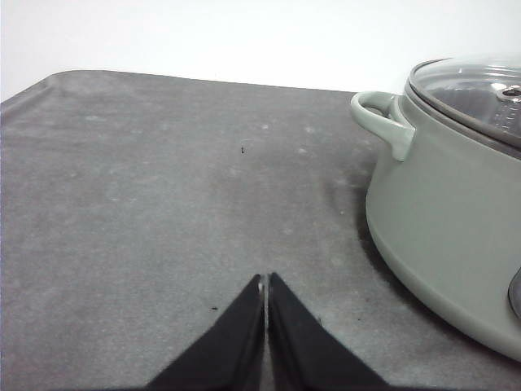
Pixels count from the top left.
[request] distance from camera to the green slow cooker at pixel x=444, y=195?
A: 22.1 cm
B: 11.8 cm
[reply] A
